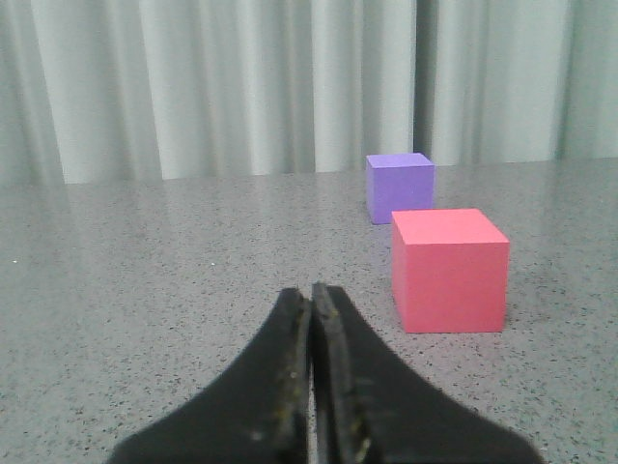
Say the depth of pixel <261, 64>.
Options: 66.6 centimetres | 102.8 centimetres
66.6 centimetres
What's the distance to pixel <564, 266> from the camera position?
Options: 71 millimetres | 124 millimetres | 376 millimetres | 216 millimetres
376 millimetres
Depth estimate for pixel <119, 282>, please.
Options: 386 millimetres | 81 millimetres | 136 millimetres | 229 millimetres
386 millimetres
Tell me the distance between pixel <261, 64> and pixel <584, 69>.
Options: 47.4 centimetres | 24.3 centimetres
47.4 centimetres
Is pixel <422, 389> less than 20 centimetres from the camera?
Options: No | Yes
Yes
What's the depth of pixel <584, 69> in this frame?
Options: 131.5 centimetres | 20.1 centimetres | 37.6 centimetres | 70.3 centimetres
70.3 centimetres
